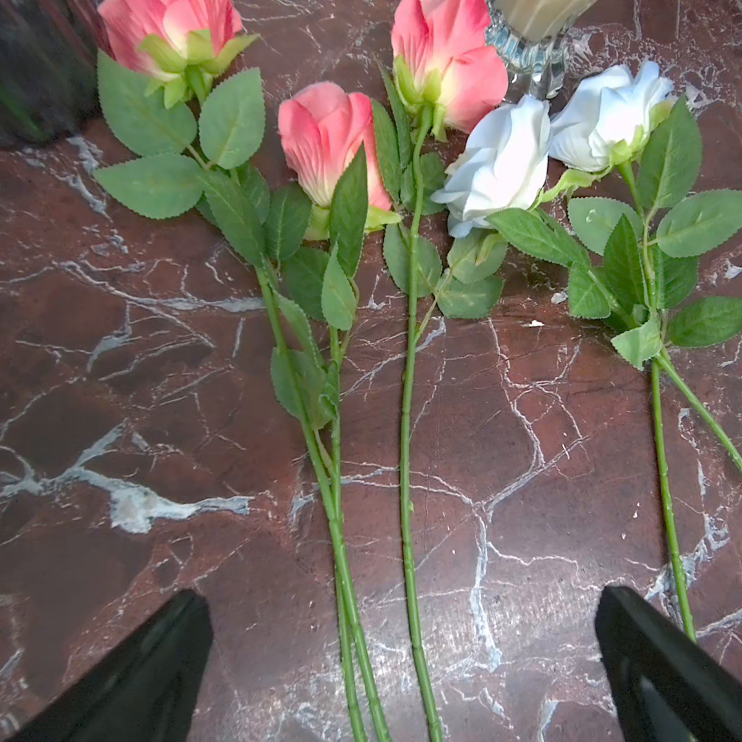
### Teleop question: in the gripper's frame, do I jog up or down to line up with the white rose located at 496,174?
up

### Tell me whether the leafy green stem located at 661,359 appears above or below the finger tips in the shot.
above

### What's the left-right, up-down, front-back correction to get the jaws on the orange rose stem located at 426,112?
0.015 m to the right, then 0.105 m up, then 0.241 m forward

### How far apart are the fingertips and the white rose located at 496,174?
0.201 m

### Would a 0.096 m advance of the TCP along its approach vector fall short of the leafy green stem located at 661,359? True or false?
true

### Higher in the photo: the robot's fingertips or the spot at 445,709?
the robot's fingertips

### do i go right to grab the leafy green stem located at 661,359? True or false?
true

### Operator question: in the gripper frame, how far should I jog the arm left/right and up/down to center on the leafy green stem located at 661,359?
0.175 m to the right, then 0.034 m down

